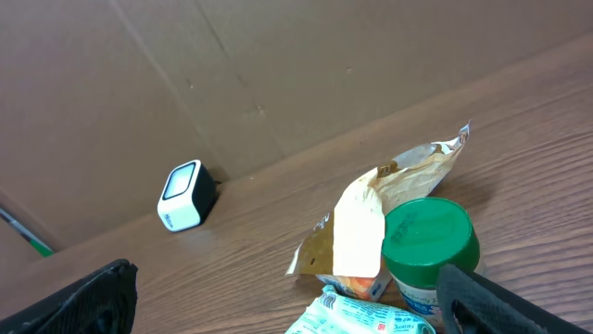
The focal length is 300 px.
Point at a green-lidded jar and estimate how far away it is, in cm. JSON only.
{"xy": [431, 240], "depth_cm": 20.0}
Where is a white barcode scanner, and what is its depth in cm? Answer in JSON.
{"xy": [186, 199], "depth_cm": 56.4}
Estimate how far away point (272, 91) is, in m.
0.60
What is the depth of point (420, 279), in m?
0.19
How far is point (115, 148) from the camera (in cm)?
71.5
